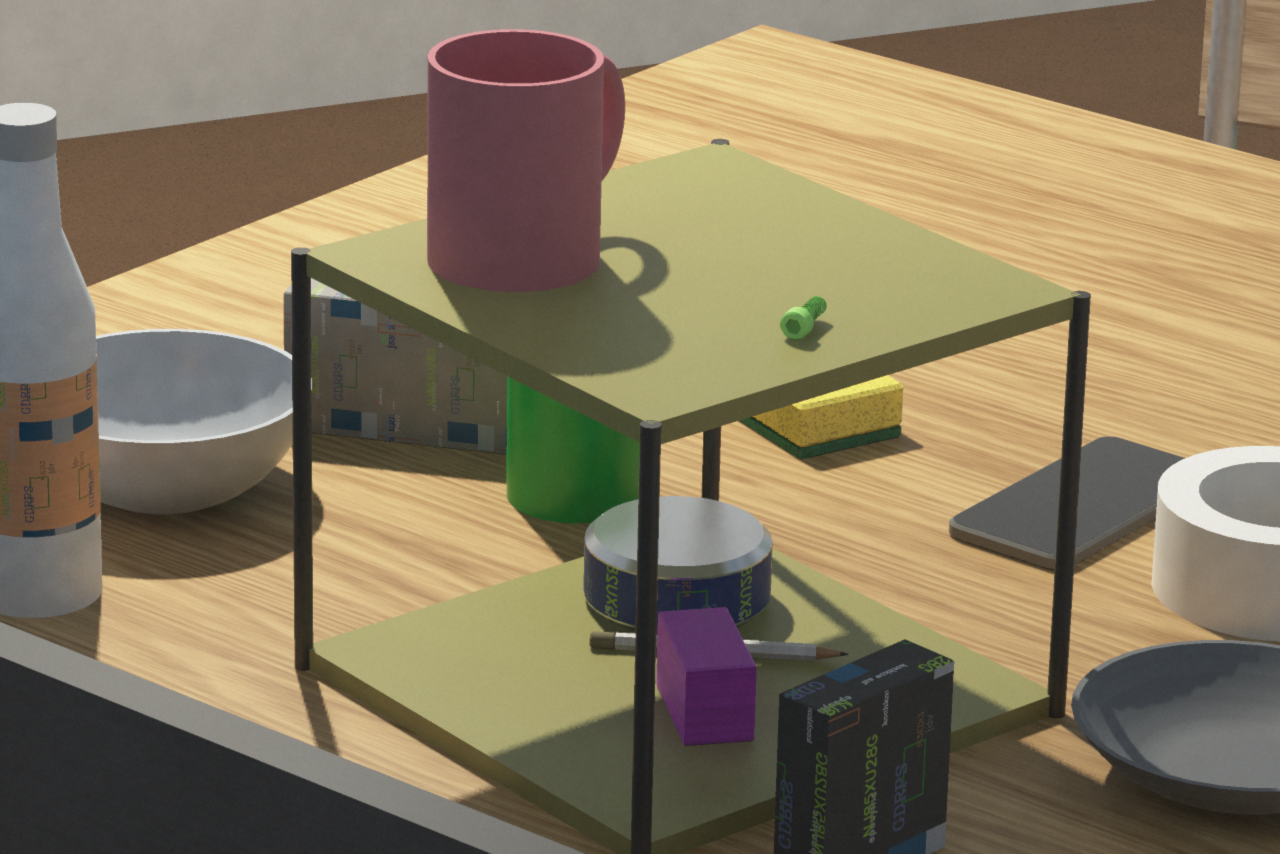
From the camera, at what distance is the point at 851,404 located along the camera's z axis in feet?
7.813

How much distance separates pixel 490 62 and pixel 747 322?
16.7 cm

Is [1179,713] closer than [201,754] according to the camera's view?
No

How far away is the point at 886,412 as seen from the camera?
239.5 cm

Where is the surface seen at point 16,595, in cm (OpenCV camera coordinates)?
(-28.2, 7.6, 219.0)

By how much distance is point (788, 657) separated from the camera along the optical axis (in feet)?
7.036

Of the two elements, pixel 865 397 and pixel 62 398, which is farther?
pixel 865 397

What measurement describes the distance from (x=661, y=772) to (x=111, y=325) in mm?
591

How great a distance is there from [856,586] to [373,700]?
0.256 metres

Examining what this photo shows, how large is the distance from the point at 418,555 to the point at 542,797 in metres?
0.261

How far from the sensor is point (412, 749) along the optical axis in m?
2.081

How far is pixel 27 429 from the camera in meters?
2.158

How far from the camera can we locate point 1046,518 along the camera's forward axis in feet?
7.542

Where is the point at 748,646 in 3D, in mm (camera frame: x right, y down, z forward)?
(48, 97, 2144)

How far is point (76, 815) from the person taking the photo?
170.8 cm

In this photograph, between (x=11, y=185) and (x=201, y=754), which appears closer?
(x=201, y=754)

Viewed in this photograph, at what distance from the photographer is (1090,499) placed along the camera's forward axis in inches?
91.35
